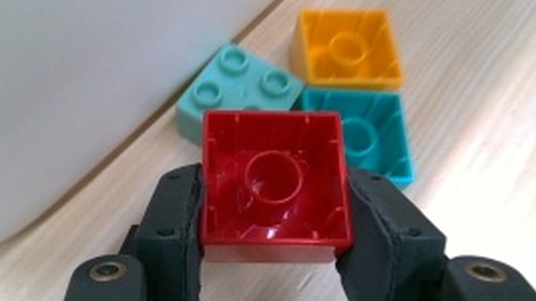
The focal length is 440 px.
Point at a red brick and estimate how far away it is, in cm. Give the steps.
Pixel: (272, 185)
Edge pixels: (205, 186), (348, 186)
Span in pixels = 348 - 205 = 143 px
Physical span ≈ 3.0 cm
Distance from the camera = focal length · physical span / span in pixels = 440 · 3.0 / 143 = 9.2 cm
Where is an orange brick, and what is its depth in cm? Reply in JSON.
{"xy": [348, 47], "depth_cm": 15.1}
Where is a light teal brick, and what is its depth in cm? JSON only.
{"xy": [235, 91], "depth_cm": 14.1}
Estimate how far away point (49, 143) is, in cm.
11.1
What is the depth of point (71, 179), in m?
0.130
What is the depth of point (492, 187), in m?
0.153
